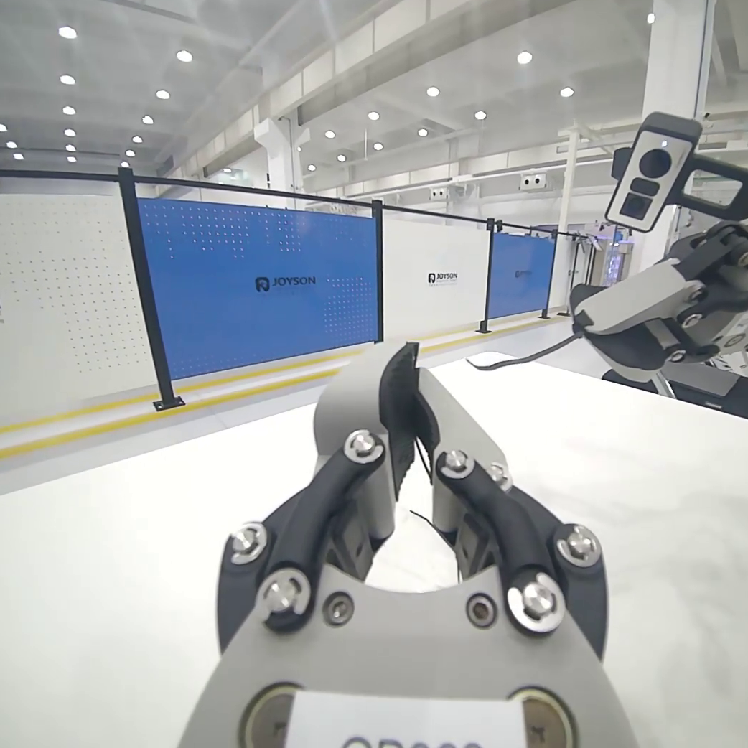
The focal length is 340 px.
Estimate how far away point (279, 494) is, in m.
0.323
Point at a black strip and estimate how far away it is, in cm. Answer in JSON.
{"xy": [128, 183], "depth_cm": 134.7}
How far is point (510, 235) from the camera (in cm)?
339.8
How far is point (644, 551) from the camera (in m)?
0.270
